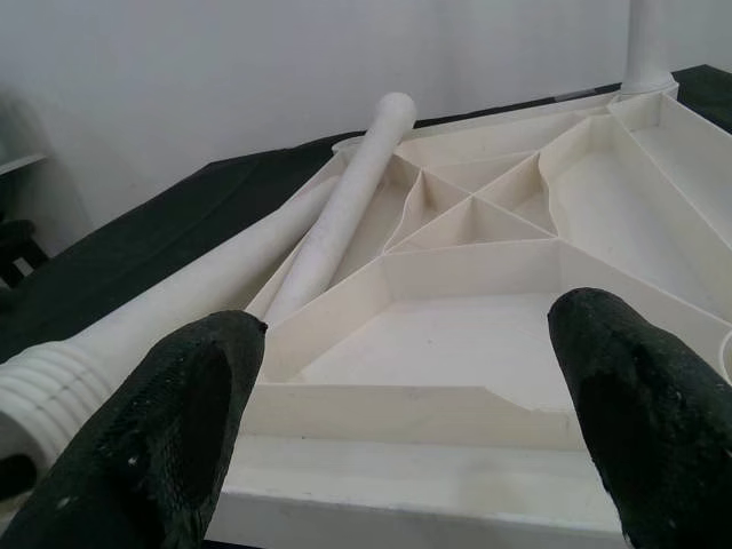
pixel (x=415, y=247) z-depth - 28.1 cm.
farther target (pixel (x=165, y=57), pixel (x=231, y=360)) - Pixel (x=165, y=57).
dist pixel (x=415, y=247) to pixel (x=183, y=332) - 21.0 cm.
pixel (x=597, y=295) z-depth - 9.0 cm.
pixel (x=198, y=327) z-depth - 8.3 cm.
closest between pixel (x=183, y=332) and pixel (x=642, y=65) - Pixel (x=183, y=332).
